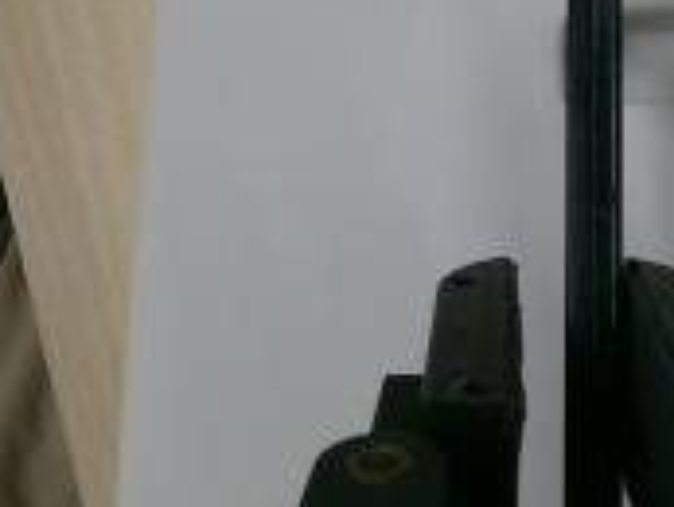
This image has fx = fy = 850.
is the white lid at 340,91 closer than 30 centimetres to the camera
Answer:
yes
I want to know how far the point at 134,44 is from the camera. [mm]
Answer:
About 206 millimetres from the camera.
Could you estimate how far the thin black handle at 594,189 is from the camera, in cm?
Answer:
Roughly 9.0 centimetres from the viewpoint.
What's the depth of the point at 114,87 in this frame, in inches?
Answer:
I'd say 8.1 inches.
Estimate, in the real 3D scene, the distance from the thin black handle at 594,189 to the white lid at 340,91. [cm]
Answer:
approx 8.6 centimetres
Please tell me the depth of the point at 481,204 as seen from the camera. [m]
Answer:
Somewhere near 0.158 metres.
